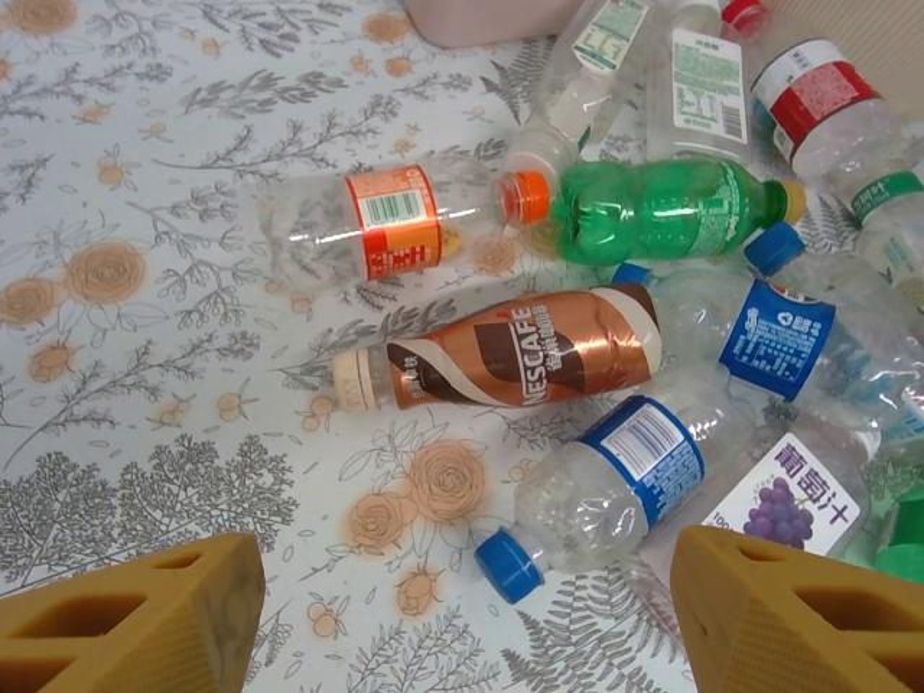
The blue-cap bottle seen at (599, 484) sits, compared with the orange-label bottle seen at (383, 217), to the right in the photo.
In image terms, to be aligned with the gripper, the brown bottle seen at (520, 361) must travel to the left.
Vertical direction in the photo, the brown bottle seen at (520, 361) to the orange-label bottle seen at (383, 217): up.
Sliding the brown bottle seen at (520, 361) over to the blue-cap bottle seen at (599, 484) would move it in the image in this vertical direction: down.
